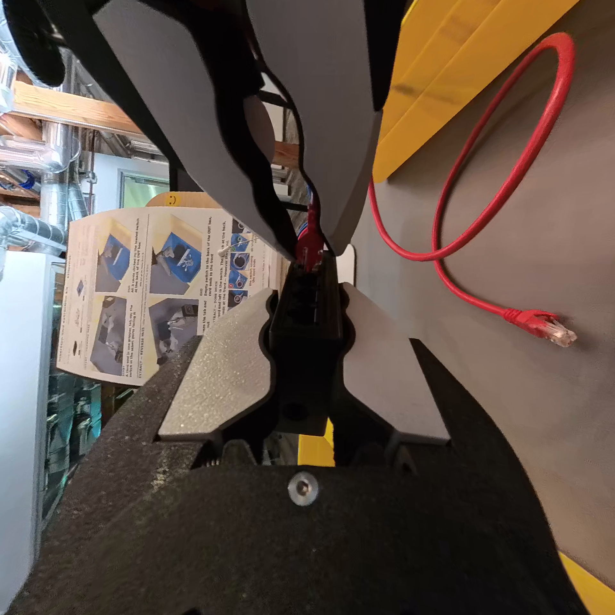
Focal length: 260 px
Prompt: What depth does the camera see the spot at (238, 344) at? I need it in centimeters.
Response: It's roughly 9 cm from the lens.

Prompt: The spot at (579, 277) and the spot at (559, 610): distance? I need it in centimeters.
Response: roughly 19 cm

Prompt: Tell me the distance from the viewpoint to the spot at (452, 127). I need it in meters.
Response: 0.26 m or so.

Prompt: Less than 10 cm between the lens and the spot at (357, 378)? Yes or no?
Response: yes

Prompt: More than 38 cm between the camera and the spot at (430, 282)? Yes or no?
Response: no

